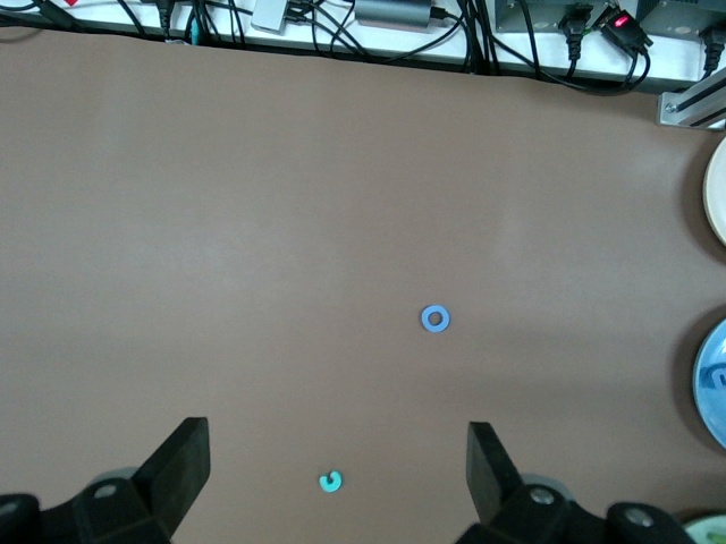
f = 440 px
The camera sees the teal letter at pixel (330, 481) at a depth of 53 centimetres.
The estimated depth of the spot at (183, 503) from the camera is 13 centimetres.
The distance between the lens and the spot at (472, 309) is 54 centimetres.
